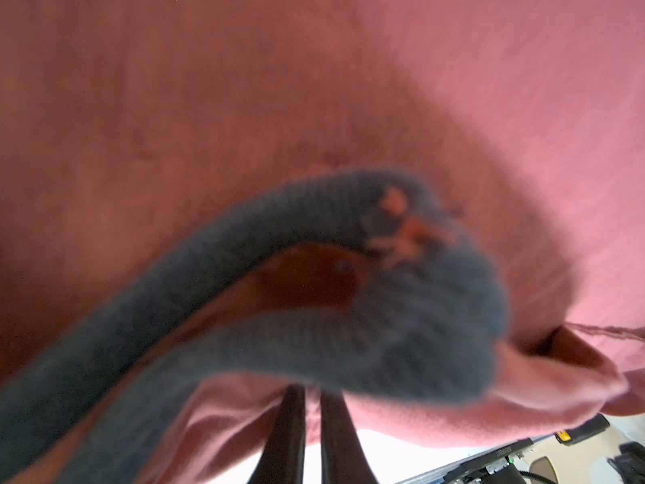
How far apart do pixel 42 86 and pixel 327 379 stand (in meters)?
0.080

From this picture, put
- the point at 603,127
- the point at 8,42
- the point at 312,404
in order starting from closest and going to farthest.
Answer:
1. the point at 8,42
2. the point at 603,127
3. the point at 312,404

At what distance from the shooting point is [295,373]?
0.074 m

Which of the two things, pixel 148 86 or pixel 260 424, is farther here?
pixel 260 424

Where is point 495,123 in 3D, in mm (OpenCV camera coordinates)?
(32, -21, 52)

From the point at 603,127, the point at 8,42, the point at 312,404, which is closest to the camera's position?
the point at 8,42

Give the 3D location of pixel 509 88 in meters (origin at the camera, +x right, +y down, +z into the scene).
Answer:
(0.033, -0.025, 0.049)

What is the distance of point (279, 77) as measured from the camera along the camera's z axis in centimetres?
4.5

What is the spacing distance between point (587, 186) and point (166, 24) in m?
0.088

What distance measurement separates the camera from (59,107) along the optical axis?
40mm

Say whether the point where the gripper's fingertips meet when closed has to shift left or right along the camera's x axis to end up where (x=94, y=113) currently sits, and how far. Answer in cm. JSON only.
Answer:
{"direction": "left", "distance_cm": 3.3}

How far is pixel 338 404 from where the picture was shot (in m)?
0.080

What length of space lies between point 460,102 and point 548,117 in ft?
0.060

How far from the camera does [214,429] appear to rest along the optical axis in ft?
0.308

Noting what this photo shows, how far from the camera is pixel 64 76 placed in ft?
0.126

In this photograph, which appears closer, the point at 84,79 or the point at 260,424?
the point at 84,79

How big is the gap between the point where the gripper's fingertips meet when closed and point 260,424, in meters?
0.024

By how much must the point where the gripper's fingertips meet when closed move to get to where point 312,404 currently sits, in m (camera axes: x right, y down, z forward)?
(0.000, 0.004, 0.001)

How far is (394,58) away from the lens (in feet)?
0.147

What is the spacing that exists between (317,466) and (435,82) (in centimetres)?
16.1

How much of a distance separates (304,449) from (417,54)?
0.093 m

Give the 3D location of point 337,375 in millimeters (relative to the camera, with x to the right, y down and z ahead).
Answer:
(4, 34, 74)

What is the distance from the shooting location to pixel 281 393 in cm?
9.0

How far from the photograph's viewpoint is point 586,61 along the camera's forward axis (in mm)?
49

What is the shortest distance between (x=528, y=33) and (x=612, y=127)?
2.9cm
